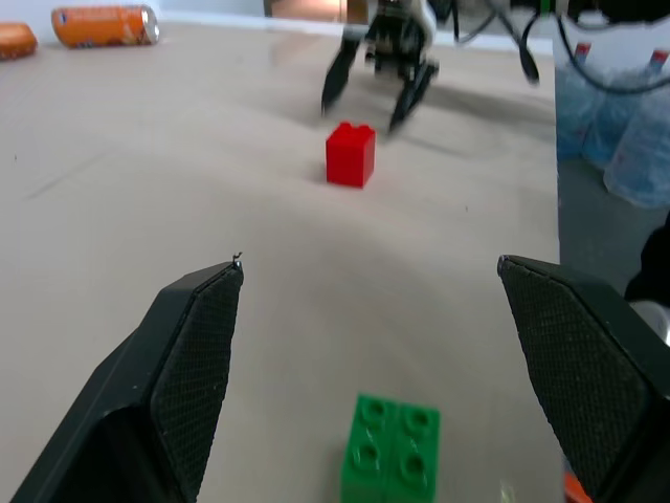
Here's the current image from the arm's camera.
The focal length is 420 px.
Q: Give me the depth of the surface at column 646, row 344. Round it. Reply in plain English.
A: Roughly 6 cm.
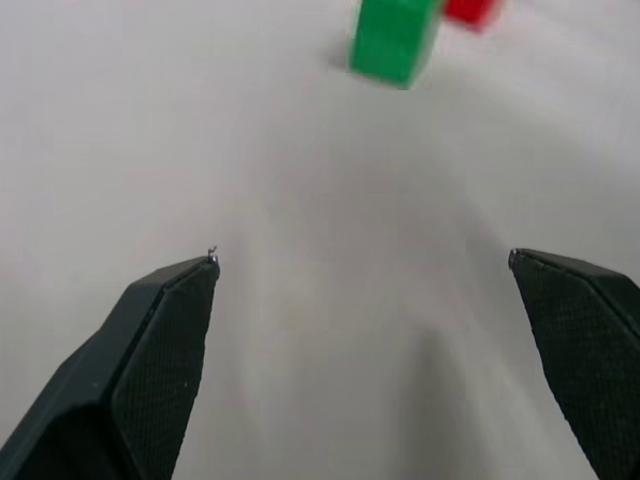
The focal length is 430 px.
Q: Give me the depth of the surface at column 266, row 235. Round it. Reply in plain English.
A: Roughly 14 cm.
